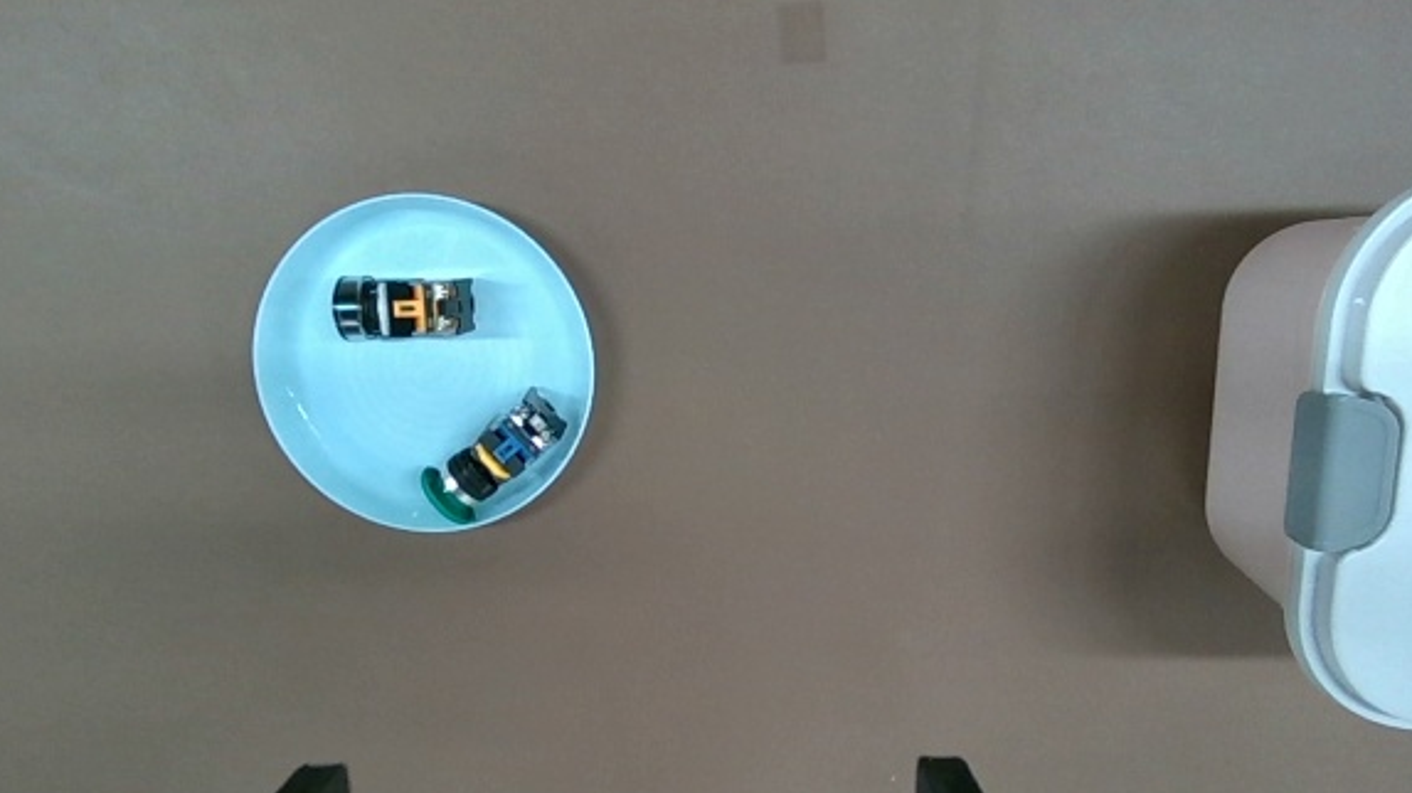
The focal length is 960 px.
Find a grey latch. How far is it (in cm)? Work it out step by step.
Pixel: (1344, 474)
Edges: (1335, 555), (1352, 391)
Size in pixels = sqrt((1352 - 1335)^2 + (555 - 391)^2) = 165 px
Real size ≈ 6.7 cm
Depth = focal length * real size / size in pixels = 960 * 6.7 / 165 = 39.0 cm
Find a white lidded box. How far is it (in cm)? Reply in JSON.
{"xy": [1408, 629], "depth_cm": 39.0}
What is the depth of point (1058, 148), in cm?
50.4
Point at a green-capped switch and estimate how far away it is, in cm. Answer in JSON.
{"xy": [496, 461], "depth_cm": 50.5}
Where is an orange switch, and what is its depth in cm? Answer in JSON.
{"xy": [407, 309], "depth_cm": 48.9}
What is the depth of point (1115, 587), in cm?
55.3
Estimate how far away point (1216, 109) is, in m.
0.499
